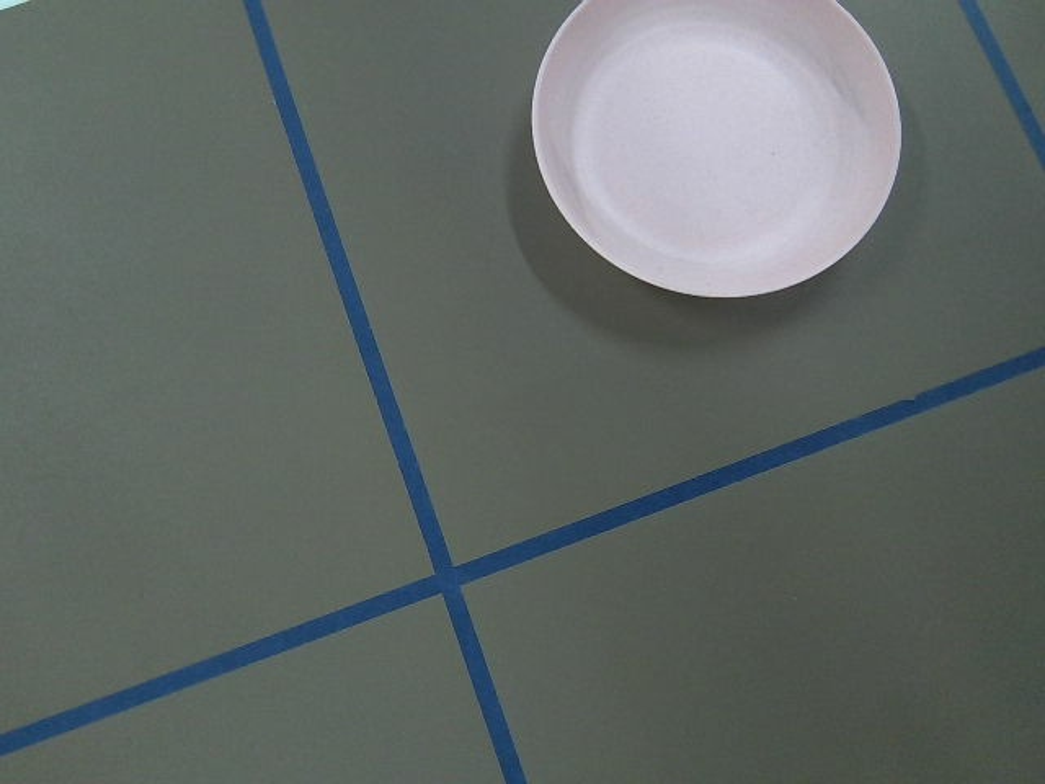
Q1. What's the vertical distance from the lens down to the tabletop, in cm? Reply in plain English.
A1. The camera is 41.0 cm above the tabletop.

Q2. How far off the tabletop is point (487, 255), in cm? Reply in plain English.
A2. Point (487, 255) is 0.0 cm above the tabletop.

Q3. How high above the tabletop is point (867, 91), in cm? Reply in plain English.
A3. Point (867, 91) is 1.6 cm above the tabletop.

